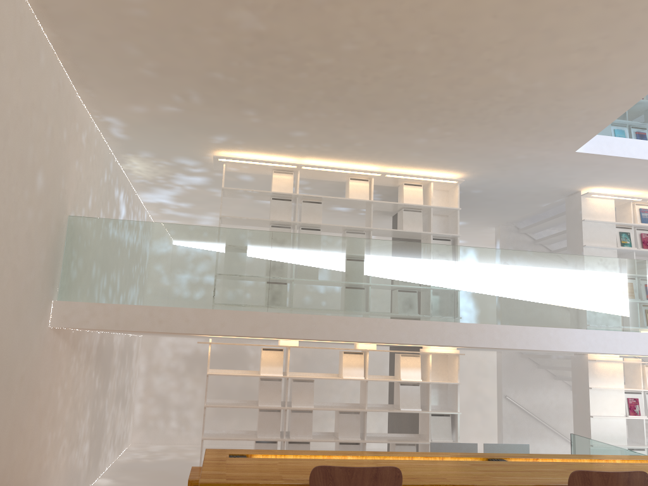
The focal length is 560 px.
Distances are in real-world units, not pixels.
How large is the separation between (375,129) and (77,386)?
401cm

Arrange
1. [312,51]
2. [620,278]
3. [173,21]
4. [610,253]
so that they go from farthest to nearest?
[610,253] → [620,278] → [312,51] → [173,21]

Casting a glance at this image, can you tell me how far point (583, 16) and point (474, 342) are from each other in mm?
2928

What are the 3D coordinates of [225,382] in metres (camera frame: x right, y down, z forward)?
(-1.75, 2.49, 10.01)

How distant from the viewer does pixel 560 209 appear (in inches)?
377

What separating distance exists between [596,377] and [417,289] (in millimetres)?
2970

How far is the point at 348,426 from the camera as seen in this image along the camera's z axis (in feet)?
20.5

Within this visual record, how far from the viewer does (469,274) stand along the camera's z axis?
18.2ft

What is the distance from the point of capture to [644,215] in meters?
7.27

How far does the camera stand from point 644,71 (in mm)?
4424

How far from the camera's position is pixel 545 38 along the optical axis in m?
4.06

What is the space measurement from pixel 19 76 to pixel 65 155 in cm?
117

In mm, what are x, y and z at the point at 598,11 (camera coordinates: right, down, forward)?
(1839, -1550, 3762)

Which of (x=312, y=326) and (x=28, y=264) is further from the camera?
(x=312, y=326)

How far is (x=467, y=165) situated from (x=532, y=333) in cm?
207

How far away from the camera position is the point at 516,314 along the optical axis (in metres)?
5.56

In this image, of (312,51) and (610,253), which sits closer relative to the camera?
(312,51)

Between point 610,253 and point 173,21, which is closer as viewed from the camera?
point 173,21

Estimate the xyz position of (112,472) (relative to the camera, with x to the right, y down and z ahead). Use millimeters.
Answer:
(-2817, 3062, 7492)

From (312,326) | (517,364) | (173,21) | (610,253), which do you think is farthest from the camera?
(517,364)

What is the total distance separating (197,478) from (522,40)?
436 cm

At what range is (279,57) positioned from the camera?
173 inches

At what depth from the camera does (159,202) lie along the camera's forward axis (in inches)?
347
